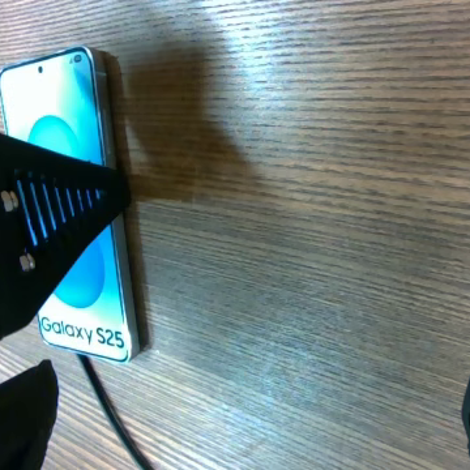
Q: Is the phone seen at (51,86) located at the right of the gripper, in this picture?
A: no
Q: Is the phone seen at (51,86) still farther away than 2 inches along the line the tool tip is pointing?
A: yes
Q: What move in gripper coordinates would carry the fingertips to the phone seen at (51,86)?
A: left 3.8 inches, up 2.1 inches, forward 5.1 inches
